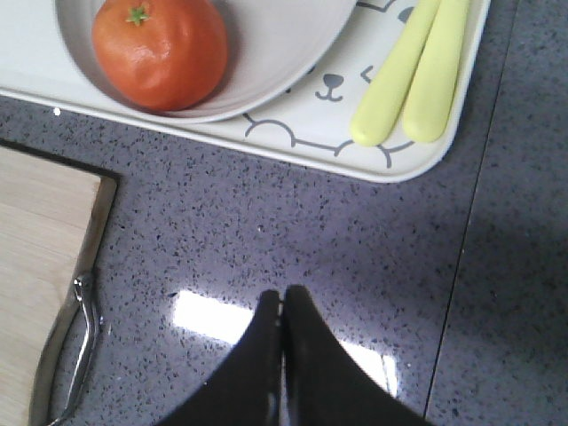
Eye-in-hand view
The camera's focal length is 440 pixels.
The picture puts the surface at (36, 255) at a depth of 11 in.
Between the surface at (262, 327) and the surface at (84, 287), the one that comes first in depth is the surface at (262, 327).
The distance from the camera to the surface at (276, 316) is 4 in.
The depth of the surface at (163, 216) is 11 in.
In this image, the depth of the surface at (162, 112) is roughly 10 in.
